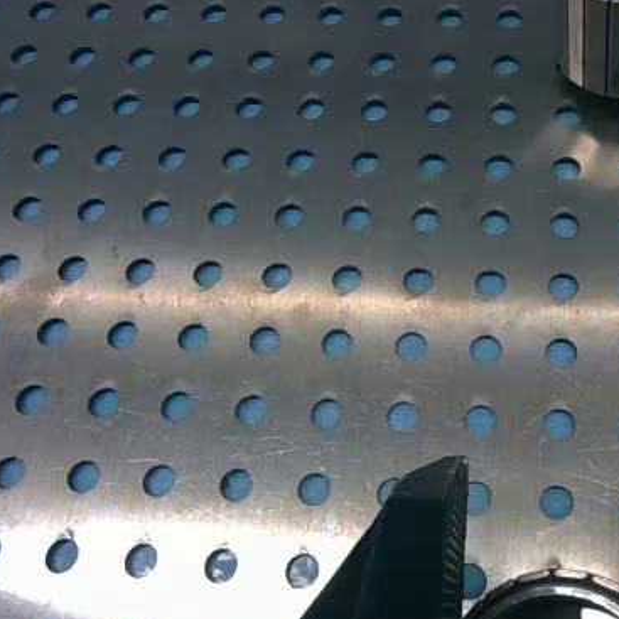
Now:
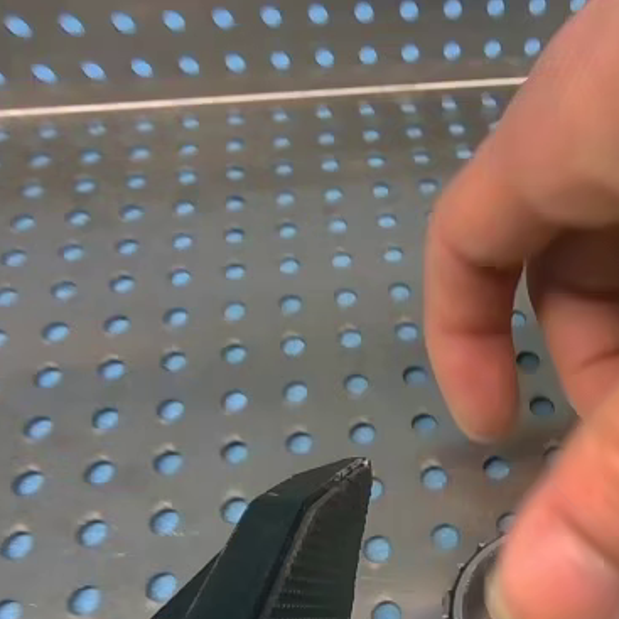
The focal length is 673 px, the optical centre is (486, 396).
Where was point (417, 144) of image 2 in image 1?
out of view
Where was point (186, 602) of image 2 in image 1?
on the gripper
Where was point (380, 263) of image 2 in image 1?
out of view
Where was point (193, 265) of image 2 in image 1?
out of view
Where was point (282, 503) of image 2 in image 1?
on the gripper
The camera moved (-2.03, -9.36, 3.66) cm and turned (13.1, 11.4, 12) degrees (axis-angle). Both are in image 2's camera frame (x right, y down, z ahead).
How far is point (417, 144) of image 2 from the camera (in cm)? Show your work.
Same point in image 1: out of view, so can't triangulate
Depth ~ 25.4 cm
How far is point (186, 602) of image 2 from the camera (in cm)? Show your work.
Same point in image 1: it moves with the camera, so can't triangulate
Depth ~ 6.8 cm
